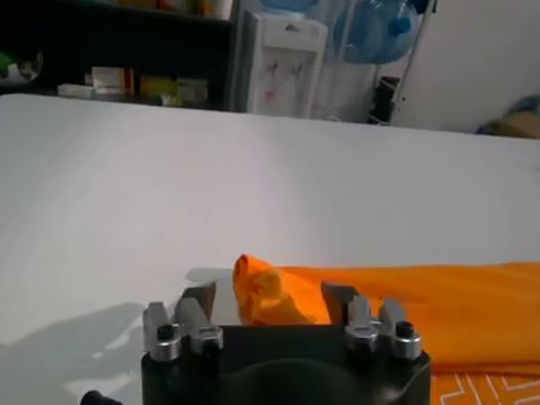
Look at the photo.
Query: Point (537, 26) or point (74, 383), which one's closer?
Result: Point (74, 383).
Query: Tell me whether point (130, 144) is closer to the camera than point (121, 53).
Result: Yes.
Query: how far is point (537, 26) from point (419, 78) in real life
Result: Approximately 0.68m.
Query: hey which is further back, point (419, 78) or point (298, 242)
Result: Point (419, 78).
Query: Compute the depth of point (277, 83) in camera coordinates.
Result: Approximately 1.55m.
